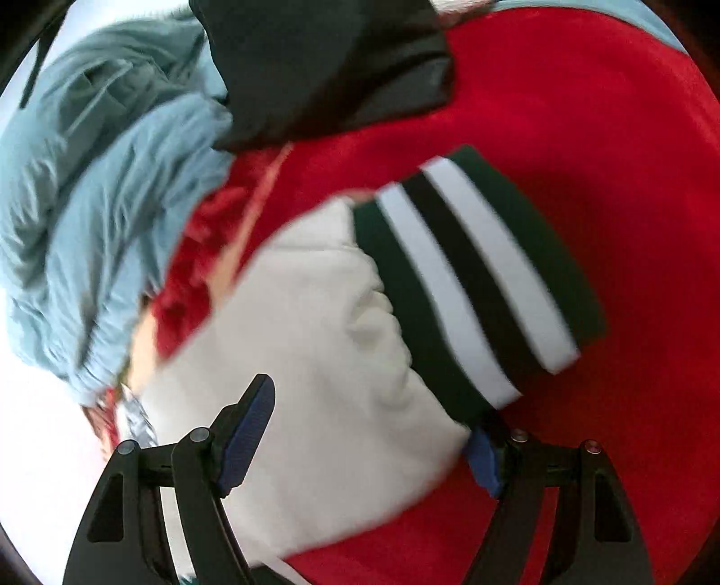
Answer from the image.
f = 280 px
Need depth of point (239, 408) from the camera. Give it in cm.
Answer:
It's about 8.7 cm away.
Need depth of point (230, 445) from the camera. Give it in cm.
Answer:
It's about 6.9 cm away.
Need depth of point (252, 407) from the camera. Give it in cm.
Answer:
It's about 9.0 cm away.
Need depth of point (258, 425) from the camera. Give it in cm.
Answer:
It's about 9.1 cm away.
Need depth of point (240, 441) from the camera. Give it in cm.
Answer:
It's about 7.5 cm away.
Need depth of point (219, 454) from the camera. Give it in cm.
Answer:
It's about 6.4 cm away.
